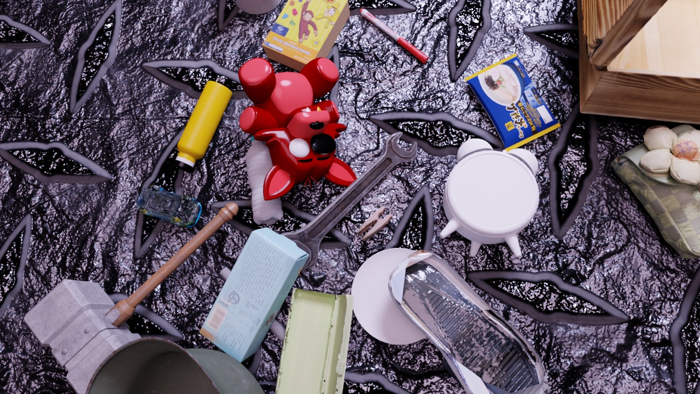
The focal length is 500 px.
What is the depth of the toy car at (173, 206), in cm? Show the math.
Edge pixels: (139, 196), (199, 216)
Real size across the view: about 9.8 cm
Size in the image = sqrt((199 - 139)^2 + (216 - 196)^2) = 63 px
Depth = focal length * real size / size in the image = 500 * 9.8 / 63 = 77.8 cm
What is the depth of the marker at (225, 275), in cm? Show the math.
Edge pixels: (221, 269), (284, 336)
Real size across the view: about 13.4 cm
Size in the image = sqrt((284 - 221)^2 + (336 - 269)^2) = 92 px
Depth = focal length * real size / size in the image = 500 * 13.4 / 92 = 72.8 cm
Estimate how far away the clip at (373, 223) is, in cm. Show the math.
Edge pixels: (361, 240), (390, 213)
Real size across the view: about 5.7 cm
Size in the image = sqrt((390 - 361)^2 + (240 - 213)^2) = 40 px
Depth = focal length * real size / size in the image = 500 * 5.7 / 40 = 71.2 cm
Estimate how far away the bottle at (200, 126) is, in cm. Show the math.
Edge pixels: (220, 83), (181, 168)
Real size across the view: about 14.7 cm
Size in the image = sqrt((220 - 181)^2 + (168 - 83)^2) = 94 px
Depth = focal length * real size / size in the image = 500 * 14.7 / 94 = 78.2 cm
